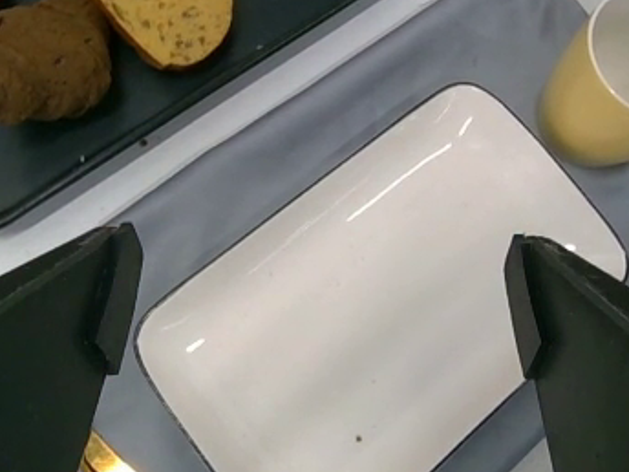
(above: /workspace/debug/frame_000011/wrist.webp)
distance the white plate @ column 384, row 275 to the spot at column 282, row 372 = 3.0 inches.
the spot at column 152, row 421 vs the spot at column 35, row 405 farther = The spot at column 152, row 421.
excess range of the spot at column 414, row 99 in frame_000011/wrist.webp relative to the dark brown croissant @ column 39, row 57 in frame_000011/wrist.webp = 2.6 inches.
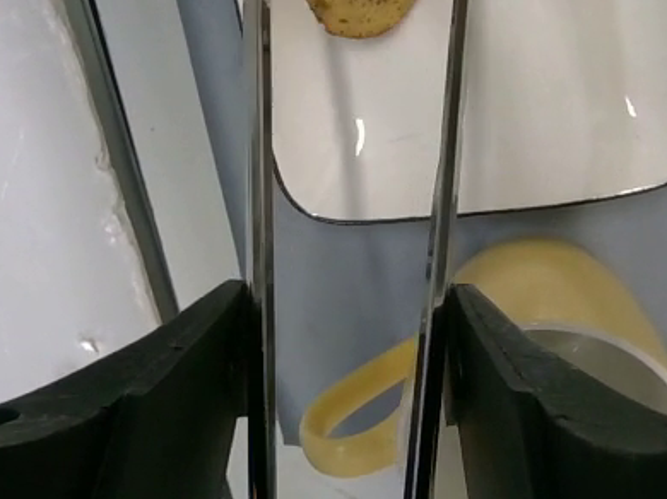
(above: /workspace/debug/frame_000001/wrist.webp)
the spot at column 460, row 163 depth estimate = 9.2 inches.
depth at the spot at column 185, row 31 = 10.5 inches.
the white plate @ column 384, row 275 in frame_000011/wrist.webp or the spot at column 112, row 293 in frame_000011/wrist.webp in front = The spot at column 112, row 293 in frame_000011/wrist.webp.
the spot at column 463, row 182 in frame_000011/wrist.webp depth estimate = 16.3 inches.
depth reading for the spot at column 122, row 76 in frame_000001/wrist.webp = 11.1 inches.
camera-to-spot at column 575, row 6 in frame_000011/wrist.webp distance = 18.0 inches.
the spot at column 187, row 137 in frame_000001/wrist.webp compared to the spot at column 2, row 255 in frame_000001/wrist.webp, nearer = The spot at column 187, row 137 in frame_000001/wrist.webp.
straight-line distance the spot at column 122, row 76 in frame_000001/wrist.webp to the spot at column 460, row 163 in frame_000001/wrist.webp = 5.8 inches.
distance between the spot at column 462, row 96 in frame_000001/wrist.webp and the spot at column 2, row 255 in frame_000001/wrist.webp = 9.1 inches.
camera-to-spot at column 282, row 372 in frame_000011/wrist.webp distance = 15.3 inches.
